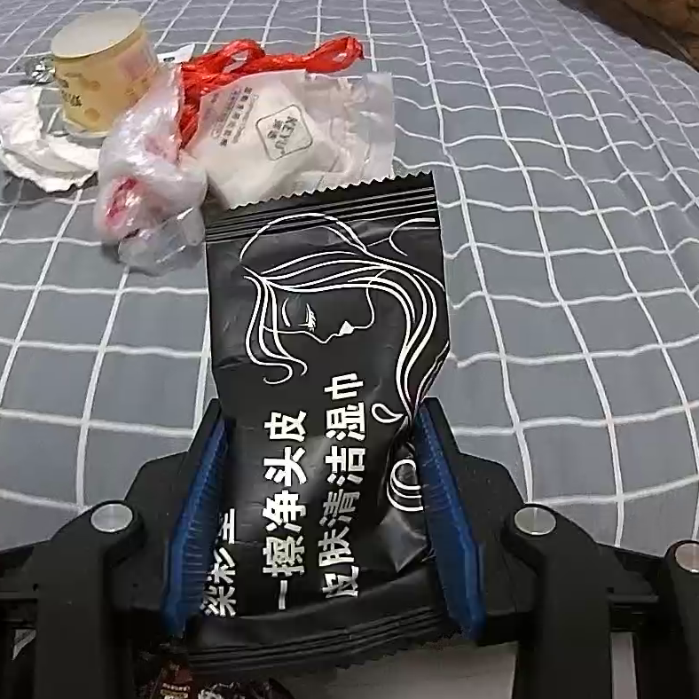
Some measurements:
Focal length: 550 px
(1) Let me know whether the black wet-wipe packet located at (327, 310) exceeds 8 centimeters in width. Answer yes or no.
Solution: no
